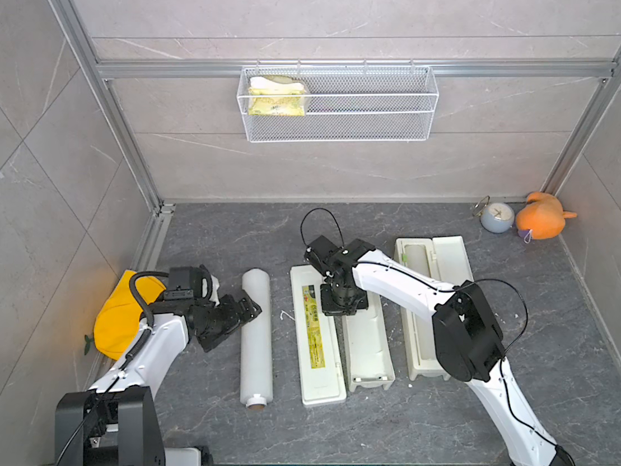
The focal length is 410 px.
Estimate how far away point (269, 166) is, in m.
1.184
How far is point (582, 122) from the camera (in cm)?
104.7
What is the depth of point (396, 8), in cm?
84.4
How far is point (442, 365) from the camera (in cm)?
63.3
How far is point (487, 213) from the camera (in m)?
1.154
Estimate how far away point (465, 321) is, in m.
0.645
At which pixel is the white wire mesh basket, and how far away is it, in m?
(299, 103), 0.884 m
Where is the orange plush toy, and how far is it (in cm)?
(543, 214), 109.3 cm
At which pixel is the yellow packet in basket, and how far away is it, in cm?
(268, 95), 88.5 cm
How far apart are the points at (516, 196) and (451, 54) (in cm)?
53.6
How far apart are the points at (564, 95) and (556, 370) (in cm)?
65.5
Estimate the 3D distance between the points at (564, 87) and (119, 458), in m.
1.133
